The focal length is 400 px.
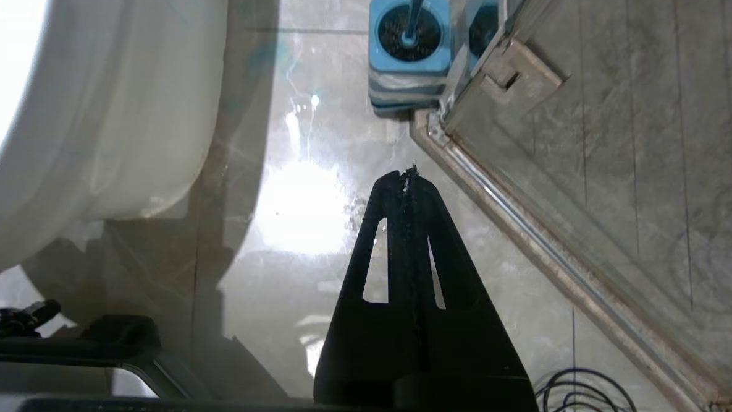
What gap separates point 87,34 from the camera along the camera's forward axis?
275 millimetres

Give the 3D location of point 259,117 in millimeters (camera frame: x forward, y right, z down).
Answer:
(628, -168, -140)

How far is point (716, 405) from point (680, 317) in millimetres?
119

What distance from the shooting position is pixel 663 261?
0.595m

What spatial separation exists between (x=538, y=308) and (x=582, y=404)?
15.3 centimetres

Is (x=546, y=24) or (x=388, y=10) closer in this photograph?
(x=546, y=24)

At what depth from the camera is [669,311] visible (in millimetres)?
592

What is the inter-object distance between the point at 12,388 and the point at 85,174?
218mm

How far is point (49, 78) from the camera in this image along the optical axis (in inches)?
9.67

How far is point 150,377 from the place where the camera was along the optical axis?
36.8 cm

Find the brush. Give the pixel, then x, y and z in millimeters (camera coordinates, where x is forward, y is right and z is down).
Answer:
[417,0], at (409, 53, -213)

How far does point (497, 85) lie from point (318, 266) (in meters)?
0.370

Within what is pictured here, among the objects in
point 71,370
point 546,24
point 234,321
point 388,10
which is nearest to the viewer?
point 546,24

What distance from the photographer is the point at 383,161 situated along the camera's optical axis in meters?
0.625

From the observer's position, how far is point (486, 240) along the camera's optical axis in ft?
2.006

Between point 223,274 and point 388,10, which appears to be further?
point 223,274

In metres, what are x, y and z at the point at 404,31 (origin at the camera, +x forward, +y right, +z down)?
(0.480, 0.047, -0.212)

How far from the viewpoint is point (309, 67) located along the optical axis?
2.091 feet
